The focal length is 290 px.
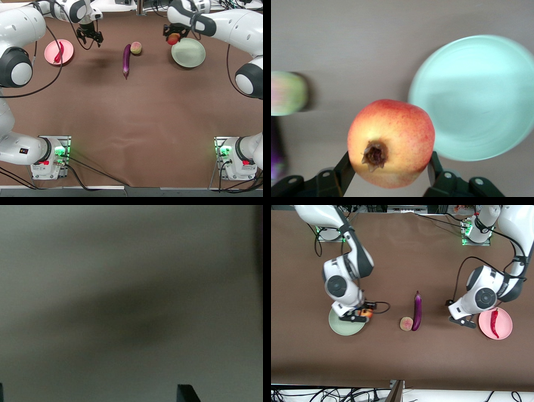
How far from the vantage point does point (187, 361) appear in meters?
0.326

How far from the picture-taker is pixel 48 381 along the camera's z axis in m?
0.315

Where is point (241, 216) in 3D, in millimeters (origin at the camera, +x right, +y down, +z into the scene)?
(103, -82, 276)

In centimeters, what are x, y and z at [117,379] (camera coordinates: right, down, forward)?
(-1.6, 8.2, 32.5)

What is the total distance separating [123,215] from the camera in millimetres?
262

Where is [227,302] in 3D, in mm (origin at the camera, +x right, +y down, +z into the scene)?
(97, -1, 307)

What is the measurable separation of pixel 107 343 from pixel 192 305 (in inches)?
3.74

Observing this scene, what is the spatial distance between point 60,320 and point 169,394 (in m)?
0.147

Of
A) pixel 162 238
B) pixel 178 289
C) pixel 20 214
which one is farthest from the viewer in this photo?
pixel 178 289

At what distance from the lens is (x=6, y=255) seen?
0.262 metres

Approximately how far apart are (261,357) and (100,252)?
0.211 meters

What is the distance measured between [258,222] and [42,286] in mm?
215

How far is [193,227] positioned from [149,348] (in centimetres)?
13.2

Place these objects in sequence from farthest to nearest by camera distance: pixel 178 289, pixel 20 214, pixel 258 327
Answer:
pixel 258 327 > pixel 178 289 > pixel 20 214

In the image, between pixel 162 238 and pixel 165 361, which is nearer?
pixel 162 238

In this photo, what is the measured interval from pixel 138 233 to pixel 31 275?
109mm

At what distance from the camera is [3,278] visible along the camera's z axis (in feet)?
0.884

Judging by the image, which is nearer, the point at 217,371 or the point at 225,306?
the point at 225,306

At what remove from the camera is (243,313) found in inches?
12.34

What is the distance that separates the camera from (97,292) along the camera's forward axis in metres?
0.286

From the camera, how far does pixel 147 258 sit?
280mm

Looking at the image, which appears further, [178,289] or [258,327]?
[258,327]

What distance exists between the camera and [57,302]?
285 millimetres
